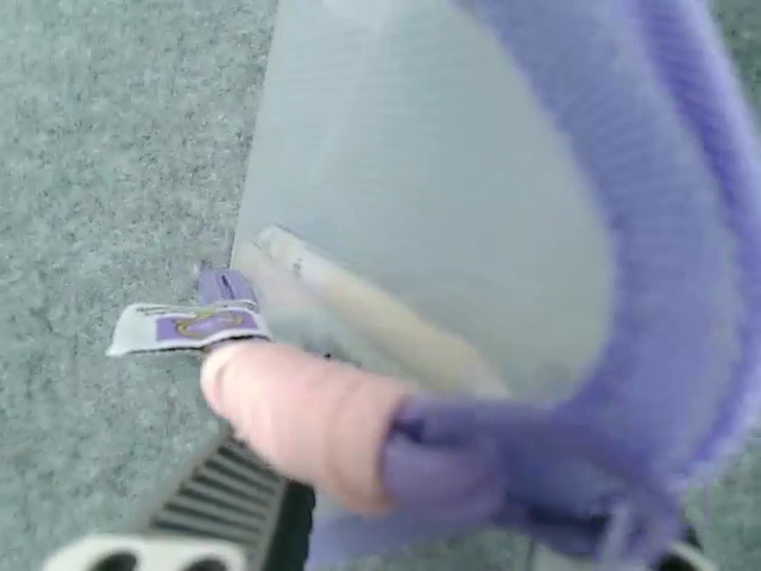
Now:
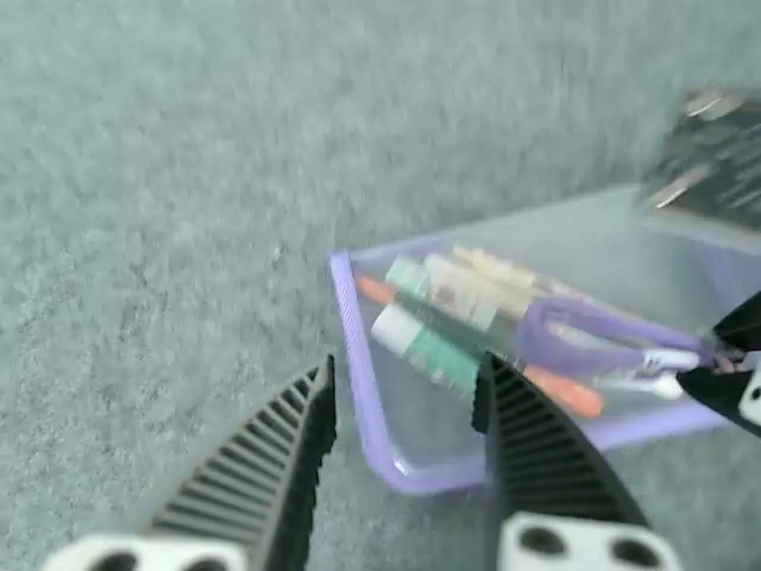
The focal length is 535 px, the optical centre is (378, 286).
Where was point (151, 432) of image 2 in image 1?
[77, 498]
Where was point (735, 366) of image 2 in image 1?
moved
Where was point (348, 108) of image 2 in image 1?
[260, 98]
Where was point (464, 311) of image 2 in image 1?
moved
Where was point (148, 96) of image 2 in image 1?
[33, 117]
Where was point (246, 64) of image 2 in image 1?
[140, 66]
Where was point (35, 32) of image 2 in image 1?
out of view
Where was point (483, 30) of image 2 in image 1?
out of view
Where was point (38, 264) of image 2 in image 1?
out of view
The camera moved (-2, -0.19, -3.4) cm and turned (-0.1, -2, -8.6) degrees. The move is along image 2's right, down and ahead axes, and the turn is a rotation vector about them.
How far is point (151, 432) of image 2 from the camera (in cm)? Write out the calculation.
In image 1: (77, 498)
Lens distortion: small
Without the rotation = (77, 498) rotated by (0.1, 2, 8.6) degrees = (74, 448)
Shift in x = 74 - 151 = -77 px
Pixels from centre = 74 - 378 = -304 px
Depth = (focal length * move right - pixels from centre * move ahead) / shift = (535 * (-2) - (-304) * (-3.4)) / (-77) = (-1070 - 1033.6) / (-77) = -2103.6 / (-77) = 27.3 cm
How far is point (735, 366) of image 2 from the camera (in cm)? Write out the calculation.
In image 1: it moved, so can't triangulate
Depth by eye ~ 20.4 cm
